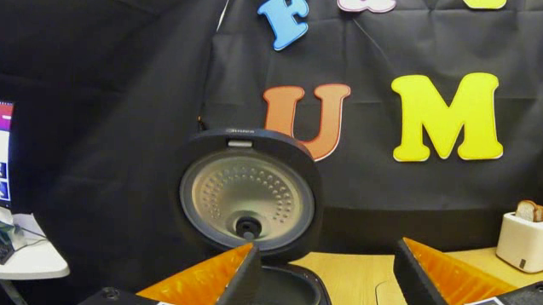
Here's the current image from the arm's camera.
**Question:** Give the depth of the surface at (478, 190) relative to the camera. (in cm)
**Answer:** 57.2 centimetres.

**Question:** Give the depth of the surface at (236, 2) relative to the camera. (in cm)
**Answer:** 106.2 centimetres.

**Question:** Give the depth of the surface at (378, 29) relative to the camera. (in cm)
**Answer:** 73.9 centimetres.

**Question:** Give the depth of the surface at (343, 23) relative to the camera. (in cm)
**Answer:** 81.7 centimetres.

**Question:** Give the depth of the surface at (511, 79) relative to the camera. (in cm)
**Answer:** 50.1 centimetres.

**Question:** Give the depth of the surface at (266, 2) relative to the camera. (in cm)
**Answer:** 98.8 centimetres.

